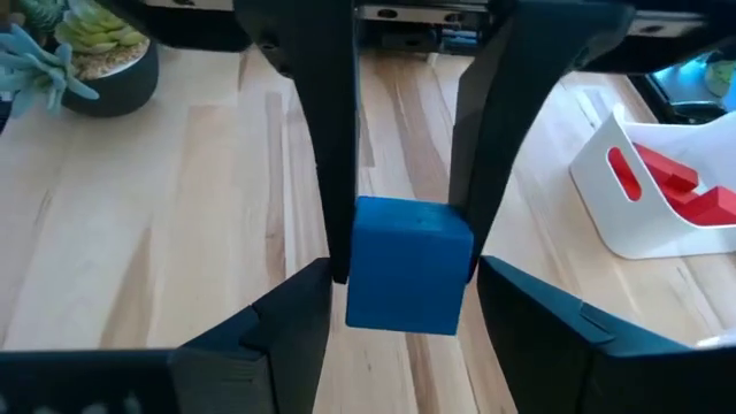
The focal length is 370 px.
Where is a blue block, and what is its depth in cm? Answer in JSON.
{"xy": [412, 236], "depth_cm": 9.5}
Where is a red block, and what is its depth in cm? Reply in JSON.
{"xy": [708, 211], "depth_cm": 35.0}
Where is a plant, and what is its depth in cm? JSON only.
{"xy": [39, 70], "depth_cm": 25.0}
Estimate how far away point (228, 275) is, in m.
0.29
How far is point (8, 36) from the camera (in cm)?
24.1
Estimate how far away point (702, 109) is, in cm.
48.3
